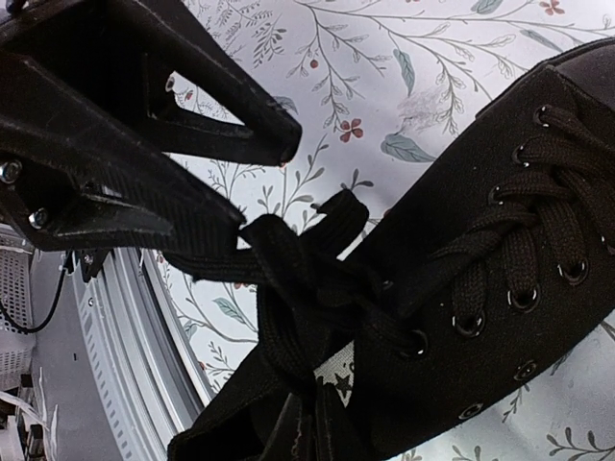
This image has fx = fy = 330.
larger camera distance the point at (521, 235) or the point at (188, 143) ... The point at (188, 143).
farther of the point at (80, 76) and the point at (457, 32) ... The point at (457, 32).
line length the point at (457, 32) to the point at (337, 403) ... 7.2 inches.
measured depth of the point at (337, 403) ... 3.1 inches.
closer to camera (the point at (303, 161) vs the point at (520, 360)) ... The point at (520, 360).
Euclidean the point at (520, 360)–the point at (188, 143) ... 4.9 inches.
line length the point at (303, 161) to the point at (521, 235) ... 5.1 inches.
